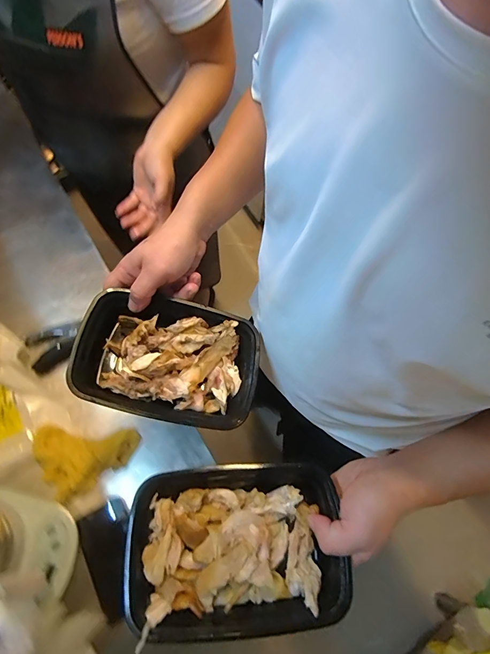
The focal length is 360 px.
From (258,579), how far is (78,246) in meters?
0.717

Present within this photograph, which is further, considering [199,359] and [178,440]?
[178,440]

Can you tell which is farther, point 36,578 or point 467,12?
point 36,578

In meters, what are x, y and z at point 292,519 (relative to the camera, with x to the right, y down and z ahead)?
(0.050, 0.204, 0.382)

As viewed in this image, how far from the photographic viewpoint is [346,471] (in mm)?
402

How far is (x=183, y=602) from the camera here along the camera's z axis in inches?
13.23

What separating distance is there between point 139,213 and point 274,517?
524 mm

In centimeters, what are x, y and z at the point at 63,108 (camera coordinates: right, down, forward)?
(-33.9, -40.7, 67.1)

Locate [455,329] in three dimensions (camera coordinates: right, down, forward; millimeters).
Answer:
(132, 2, 225)

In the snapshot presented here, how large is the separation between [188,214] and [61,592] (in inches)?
21.70

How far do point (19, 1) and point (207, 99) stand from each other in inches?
12.14

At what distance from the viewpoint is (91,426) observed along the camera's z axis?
628 mm

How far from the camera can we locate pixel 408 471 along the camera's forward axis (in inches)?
14.10

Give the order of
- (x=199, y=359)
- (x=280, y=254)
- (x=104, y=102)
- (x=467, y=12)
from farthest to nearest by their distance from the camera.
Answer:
1. (x=104, y=102)
2. (x=199, y=359)
3. (x=280, y=254)
4. (x=467, y=12)

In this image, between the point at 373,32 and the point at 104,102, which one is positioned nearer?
the point at 373,32

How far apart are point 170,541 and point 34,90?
2.462ft

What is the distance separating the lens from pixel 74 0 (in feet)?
1.722

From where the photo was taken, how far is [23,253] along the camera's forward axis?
0.764 meters

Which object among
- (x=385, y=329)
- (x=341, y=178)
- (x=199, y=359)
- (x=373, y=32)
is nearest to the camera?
(x=373, y=32)

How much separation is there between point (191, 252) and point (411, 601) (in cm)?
157.8

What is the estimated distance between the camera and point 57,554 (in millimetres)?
536

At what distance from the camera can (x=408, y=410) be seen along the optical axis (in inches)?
14.36

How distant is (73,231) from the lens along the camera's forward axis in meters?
0.801
